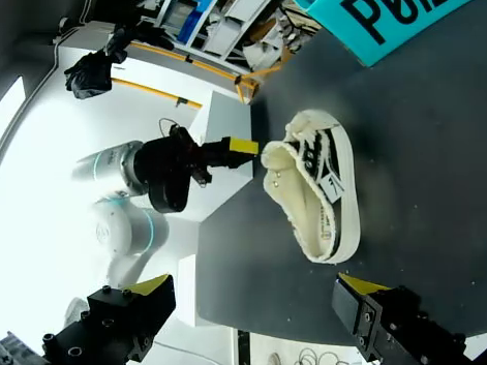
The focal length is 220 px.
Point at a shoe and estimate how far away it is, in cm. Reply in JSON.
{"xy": [310, 176], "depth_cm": 26.1}
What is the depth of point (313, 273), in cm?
32.6
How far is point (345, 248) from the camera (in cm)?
25.9
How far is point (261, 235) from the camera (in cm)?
47.5
